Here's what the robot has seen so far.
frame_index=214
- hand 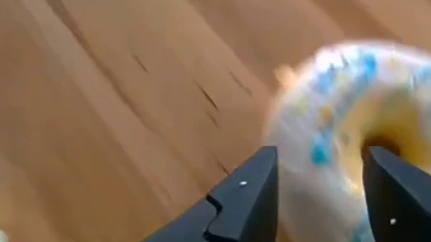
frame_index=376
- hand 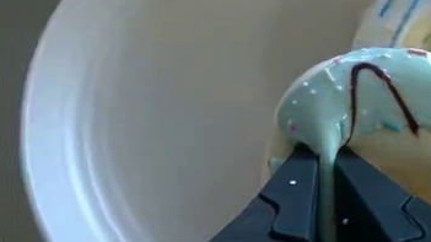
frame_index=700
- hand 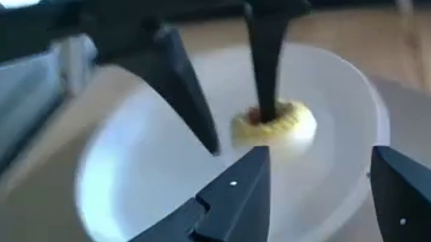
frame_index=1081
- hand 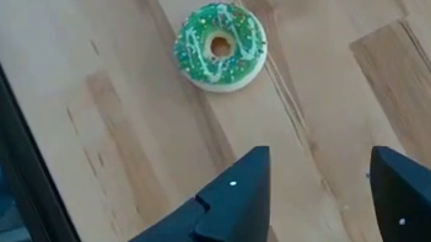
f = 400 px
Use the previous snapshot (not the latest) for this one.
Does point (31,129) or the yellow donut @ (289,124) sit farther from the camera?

point (31,129)

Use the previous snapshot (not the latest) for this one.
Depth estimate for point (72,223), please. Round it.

about 28 centimetres

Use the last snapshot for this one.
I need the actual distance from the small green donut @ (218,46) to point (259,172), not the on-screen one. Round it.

about 14 centimetres

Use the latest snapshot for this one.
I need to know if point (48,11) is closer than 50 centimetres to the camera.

yes

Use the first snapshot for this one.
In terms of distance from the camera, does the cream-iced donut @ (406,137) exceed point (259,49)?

no

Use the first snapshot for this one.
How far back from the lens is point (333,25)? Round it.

about 17 centimetres

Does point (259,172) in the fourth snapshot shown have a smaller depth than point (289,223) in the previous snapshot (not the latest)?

yes

